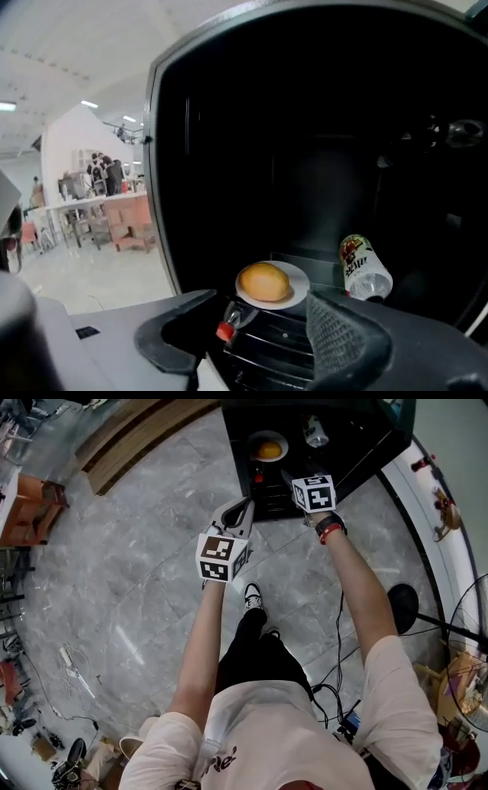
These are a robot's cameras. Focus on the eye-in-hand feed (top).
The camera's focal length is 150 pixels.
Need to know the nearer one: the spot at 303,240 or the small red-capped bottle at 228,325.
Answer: Pretty sure it's the small red-capped bottle at 228,325.
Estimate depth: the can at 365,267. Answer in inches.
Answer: It's 8.0in away.
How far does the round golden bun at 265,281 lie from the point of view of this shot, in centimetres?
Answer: 23.1cm, roughly.
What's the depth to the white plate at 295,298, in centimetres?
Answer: It's about 24.3cm away.
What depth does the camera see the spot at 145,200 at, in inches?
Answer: About 75.1in from the camera.
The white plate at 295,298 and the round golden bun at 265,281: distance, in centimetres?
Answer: Approximately 8.4cm.
